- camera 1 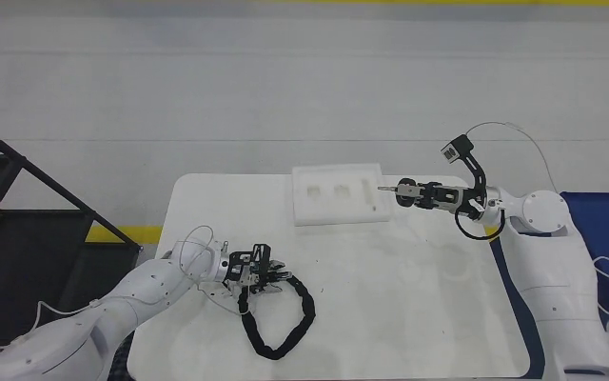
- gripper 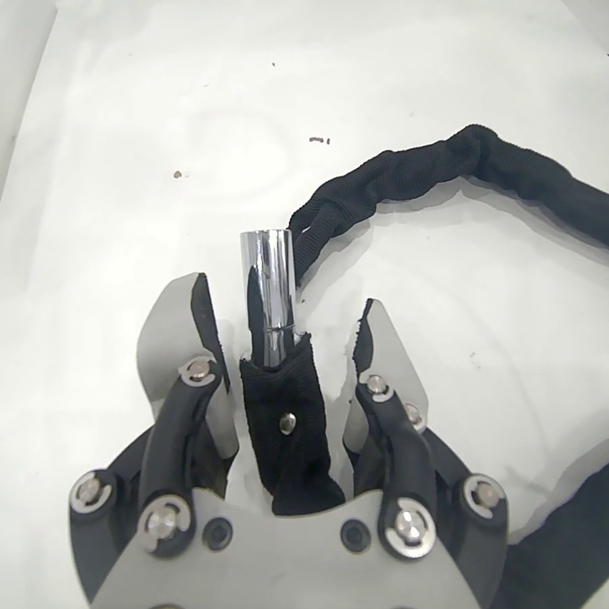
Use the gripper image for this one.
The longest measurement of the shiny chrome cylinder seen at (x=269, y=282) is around 47 millimetres.
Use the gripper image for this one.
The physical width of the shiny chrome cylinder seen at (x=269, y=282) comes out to 16 millimetres.
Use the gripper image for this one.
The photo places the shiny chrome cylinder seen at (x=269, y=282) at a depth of 111 millimetres.
